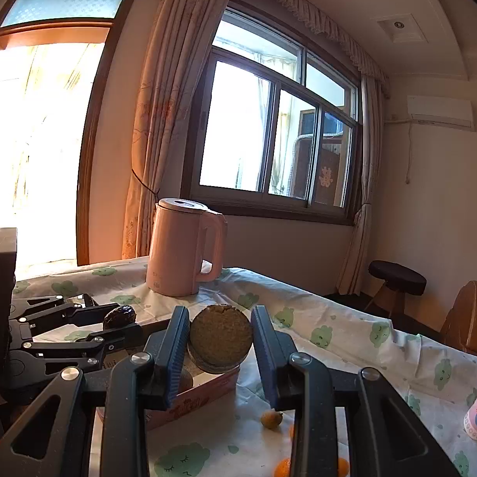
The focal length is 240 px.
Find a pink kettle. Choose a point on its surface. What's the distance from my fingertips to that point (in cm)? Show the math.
Where the fingertips would meet: at (219, 316), depth ~ 12.9 cm
Pink kettle: at (175, 273), depth ~ 54.8 cm
Ahead = object depth - fingertip depth = 54.8 - 12.9 = 41.9 cm
Right of the fingertips ~ -10.0 cm
Down from the fingertips ~ 1.6 cm
Distance = sqrt(ahead**2 + right**2 + down**2) = sqrt(41.9**2 + (-10.0)**2 + 1.6**2) = 43.1 cm
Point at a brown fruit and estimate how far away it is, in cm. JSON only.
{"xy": [272, 418], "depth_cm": 23.5}
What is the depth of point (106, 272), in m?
0.555
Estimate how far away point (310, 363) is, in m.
0.073
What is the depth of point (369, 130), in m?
1.759
